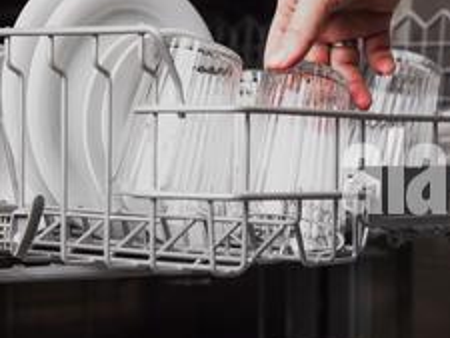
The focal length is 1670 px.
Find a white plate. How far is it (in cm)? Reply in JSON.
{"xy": [79, 63], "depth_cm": 123.0}
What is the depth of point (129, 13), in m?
1.28
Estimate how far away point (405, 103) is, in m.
1.38
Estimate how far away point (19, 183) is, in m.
1.18
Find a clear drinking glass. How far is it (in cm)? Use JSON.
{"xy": [305, 149], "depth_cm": 119.4}
